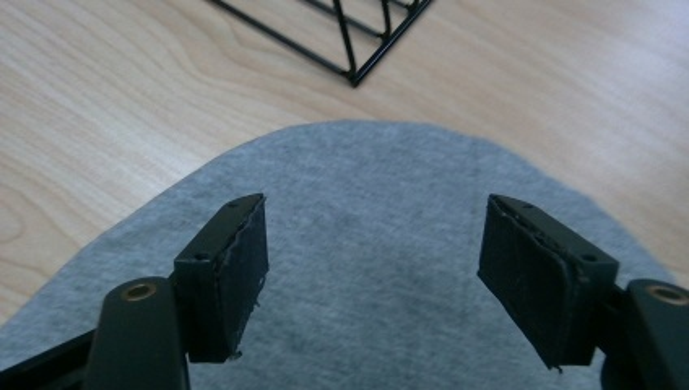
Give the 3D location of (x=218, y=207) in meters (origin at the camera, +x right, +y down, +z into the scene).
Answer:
(-0.045, 0.005, 0.127)

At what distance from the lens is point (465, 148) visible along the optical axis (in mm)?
152

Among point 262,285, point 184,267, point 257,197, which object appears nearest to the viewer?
point 184,267

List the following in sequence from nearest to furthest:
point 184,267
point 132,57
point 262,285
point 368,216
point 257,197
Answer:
point 184,267, point 257,197, point 262,285, point 368,216, point 132,57

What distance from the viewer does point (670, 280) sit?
0.444 ft

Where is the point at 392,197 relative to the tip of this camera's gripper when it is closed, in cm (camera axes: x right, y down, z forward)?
(1.0, -0.5, 2.7)

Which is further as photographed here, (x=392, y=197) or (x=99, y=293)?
(x=392, y=197)

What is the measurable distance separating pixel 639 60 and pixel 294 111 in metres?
0.201

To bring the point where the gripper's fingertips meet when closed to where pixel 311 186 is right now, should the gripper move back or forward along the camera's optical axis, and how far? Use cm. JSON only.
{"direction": "forward", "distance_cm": 2.5}

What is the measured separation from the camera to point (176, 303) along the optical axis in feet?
0.202

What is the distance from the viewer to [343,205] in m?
0.136

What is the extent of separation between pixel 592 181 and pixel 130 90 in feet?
0.686

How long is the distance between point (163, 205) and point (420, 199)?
0.095 metres

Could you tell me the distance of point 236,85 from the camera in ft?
0.522

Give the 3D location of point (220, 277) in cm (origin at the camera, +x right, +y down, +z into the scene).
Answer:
(-2.3, 1.5, 6.5)

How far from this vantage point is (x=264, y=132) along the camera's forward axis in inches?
5.91

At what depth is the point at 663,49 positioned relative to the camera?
0.209 meters

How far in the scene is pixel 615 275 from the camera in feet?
0.208

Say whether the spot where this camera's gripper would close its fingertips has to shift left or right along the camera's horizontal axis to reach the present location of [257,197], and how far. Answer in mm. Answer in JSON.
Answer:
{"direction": "left", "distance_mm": 31}

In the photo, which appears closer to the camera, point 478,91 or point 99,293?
point 99,293

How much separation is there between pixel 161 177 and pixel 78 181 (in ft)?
0.096

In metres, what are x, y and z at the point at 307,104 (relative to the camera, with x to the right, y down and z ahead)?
(-0.016, -0.040, 0.159)

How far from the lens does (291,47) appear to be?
17.3 centimetres

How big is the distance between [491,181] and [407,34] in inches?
3.67

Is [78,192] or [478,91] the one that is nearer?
[78,192]

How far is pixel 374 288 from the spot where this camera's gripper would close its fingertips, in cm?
2.9

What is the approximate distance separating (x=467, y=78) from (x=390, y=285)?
0.115 m
